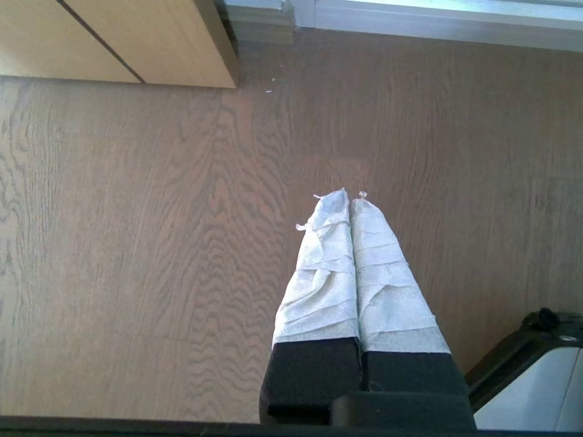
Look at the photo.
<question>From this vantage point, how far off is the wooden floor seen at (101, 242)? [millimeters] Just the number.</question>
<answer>695</answer>
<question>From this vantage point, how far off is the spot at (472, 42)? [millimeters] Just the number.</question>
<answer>689</answer>
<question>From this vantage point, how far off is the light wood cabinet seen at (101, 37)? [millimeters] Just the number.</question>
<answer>554</answer>
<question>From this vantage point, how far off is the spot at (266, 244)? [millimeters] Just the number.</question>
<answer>677</answer>
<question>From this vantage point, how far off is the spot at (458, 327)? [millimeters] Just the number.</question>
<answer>645</answer>
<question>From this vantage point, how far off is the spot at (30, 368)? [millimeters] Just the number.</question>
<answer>685</answer>
